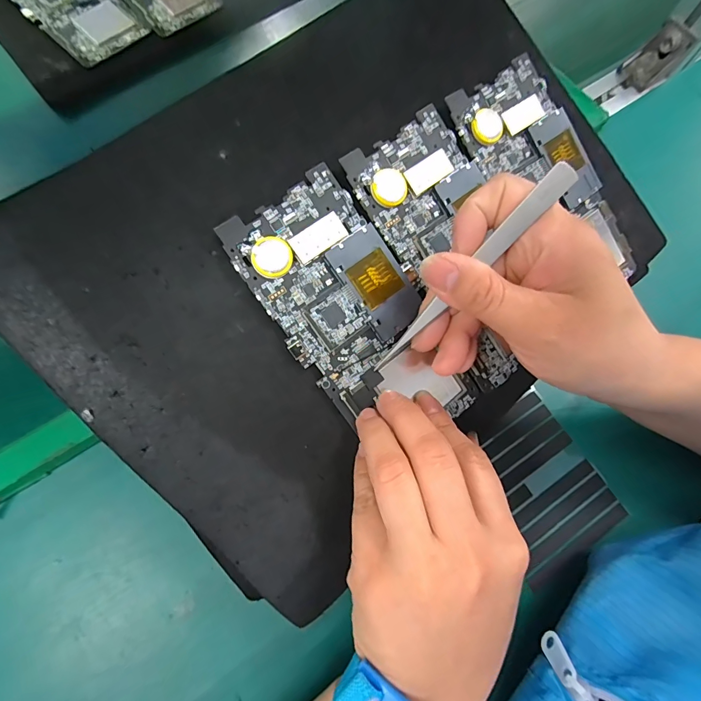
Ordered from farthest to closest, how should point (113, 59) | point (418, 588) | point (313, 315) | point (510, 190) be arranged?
1. point (113, 59)
2. point (313, 315)
3. point (510, 190)
4. point (418, 588)

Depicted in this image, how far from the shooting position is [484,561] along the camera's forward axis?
5.97 inches

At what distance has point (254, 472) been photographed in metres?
0.201

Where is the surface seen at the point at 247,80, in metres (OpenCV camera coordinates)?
(-0.055, -0.145, 0.210)

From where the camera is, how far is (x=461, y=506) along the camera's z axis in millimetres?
158

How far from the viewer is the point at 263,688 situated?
0.801 ft

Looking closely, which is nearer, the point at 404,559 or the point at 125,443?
the point at 404,559

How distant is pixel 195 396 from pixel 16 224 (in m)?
0.110

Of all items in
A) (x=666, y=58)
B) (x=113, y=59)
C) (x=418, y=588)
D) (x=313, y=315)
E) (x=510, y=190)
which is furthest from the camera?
(x=666, y=58)

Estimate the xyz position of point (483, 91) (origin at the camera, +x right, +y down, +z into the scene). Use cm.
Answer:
(7.9, -15.4, 23.3)

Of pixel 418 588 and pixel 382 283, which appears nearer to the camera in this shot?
pixel 418 588

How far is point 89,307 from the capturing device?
0.604ft

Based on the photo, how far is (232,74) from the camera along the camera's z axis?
0.210m

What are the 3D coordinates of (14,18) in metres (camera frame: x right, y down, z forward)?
(-0.290, -0.287, 0.338)

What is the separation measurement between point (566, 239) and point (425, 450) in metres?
0.106

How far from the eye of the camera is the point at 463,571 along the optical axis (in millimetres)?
149

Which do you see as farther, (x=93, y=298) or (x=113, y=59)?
(x=113, y=59)

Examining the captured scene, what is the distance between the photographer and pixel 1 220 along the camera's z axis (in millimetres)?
177

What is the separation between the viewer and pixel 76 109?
1.120 ft

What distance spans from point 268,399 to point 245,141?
0.137m

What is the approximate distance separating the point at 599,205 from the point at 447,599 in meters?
0.252

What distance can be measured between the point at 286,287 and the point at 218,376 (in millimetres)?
56

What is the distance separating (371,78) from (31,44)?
0.324m
